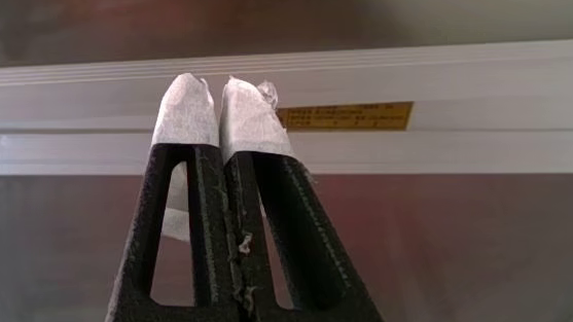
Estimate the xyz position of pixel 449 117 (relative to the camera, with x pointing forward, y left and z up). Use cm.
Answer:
(39.1, -8.7, 2.5)

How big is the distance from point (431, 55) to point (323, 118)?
0.07m

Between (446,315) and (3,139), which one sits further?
(446,315)

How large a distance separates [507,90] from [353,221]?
128 millimetres

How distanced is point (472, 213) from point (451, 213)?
0.044 feet

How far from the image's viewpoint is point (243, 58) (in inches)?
14.49

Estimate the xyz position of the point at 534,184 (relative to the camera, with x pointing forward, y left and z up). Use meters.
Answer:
(0.442, -0.148, -0.014)

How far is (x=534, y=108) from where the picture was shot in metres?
0.40

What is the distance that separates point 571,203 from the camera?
1.486ft

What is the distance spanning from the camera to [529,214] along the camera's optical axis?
0.46 meters

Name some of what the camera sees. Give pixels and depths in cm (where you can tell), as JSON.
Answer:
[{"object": "small yellow label", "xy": [346, 114], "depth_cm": 38.1}, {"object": "smaller dark glass panel", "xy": [474, 270]}]

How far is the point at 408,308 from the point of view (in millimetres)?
524

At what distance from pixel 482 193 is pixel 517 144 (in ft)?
0.15

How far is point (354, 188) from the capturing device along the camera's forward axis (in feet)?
1.41

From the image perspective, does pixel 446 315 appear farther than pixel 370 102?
Yes

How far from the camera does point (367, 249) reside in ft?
1.54

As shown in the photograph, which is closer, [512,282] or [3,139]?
[3,139]

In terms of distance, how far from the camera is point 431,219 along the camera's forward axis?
452 millimetres
